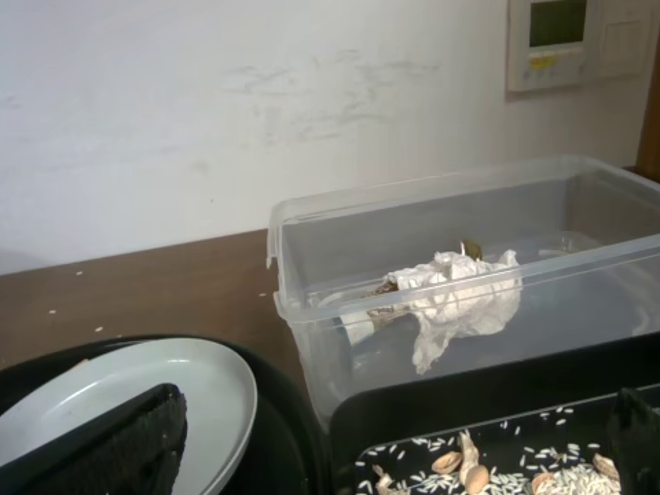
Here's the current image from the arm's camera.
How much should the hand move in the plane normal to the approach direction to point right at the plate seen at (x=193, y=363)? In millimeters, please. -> It's 165 millimeters to the left and 165 millimeters down.
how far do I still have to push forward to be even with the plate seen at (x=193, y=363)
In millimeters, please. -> Close to 215 millimeters.
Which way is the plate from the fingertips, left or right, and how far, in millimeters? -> Best guess: 165 millimeters to the left.
